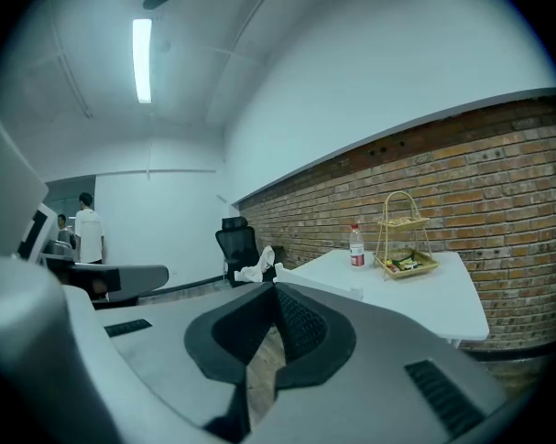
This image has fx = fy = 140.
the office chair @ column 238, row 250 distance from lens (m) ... 1.60
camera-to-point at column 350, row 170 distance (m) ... 0.86
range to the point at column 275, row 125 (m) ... 1.22
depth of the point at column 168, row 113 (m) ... 1.69
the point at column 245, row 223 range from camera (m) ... 1.78
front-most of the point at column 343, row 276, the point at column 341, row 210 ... point at column 343, row 276
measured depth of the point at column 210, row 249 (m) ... 2.33
